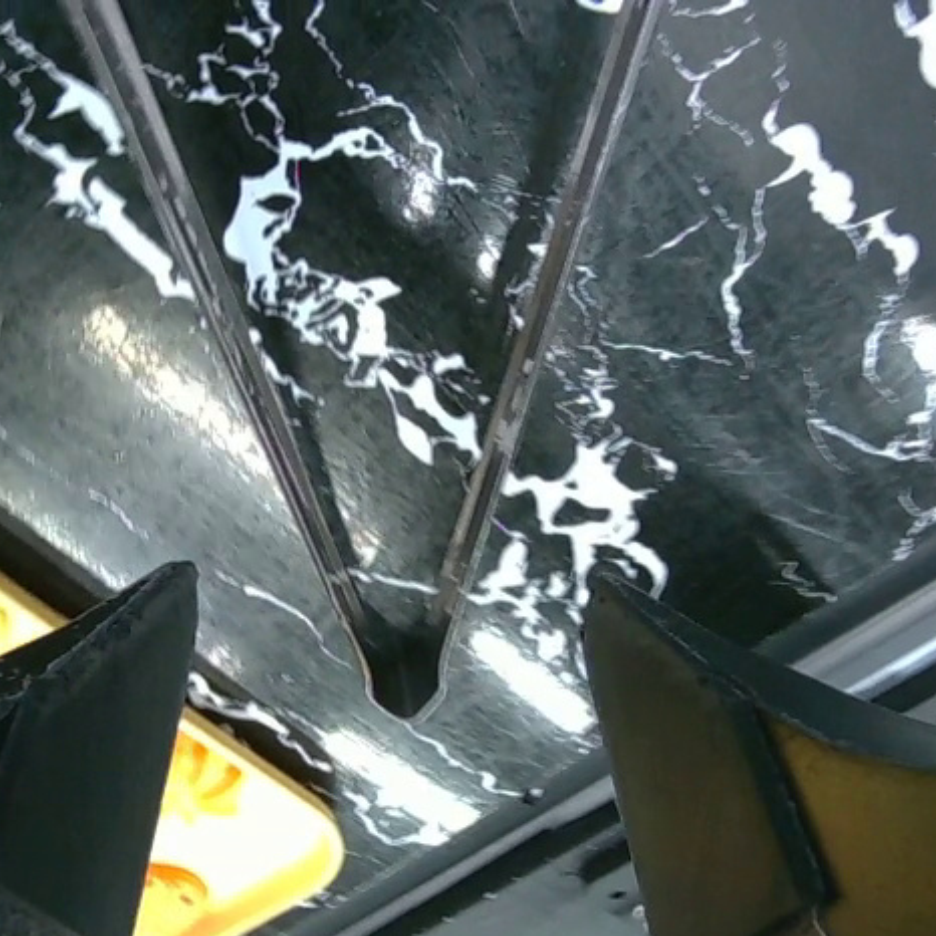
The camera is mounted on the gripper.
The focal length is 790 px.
Must the end effector translate rightward to align with the yellow tray at (254, 858)? Yes or no? no
Depth to the yellow tray at (254, 858), please. Roughly is fine. 12 inches
